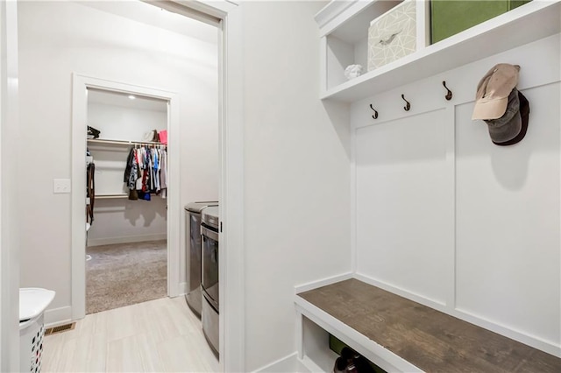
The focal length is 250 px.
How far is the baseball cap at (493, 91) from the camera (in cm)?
100.8
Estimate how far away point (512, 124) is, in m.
1.046
